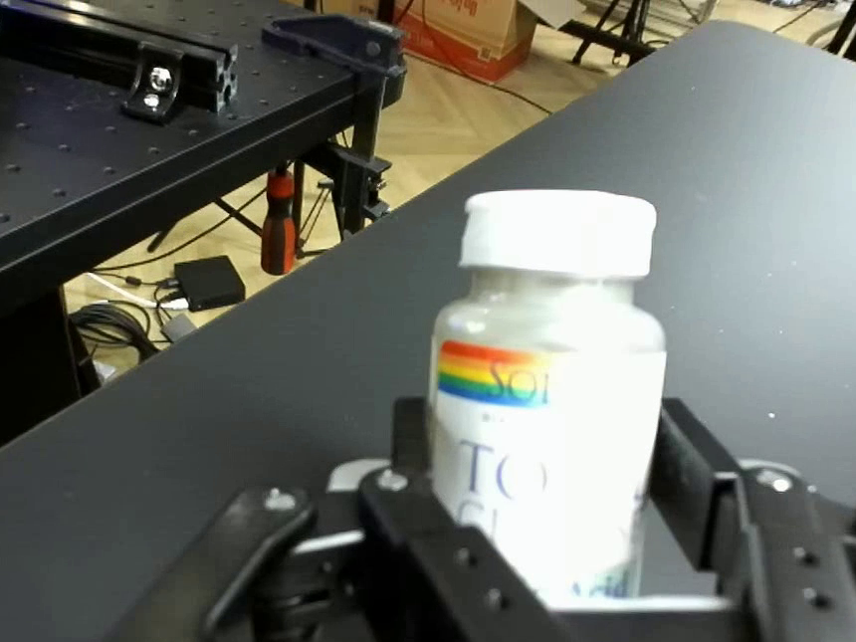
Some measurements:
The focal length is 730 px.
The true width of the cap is 0.6 inches.
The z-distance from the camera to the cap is 5.6 inches.
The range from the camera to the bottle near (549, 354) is 5.5 inches.
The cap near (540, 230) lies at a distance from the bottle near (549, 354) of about 1.0 inches.
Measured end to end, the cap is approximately 1.5 inches.
